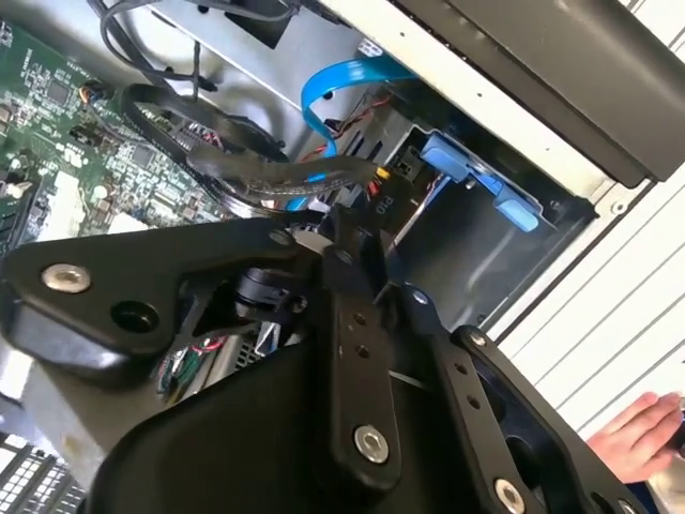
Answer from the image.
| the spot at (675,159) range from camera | 12.9 cm. |
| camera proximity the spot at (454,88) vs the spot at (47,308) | The spot at (47,308). |
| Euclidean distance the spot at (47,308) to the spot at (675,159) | 16.5 cm. |
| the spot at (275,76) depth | 18.5 cm. |
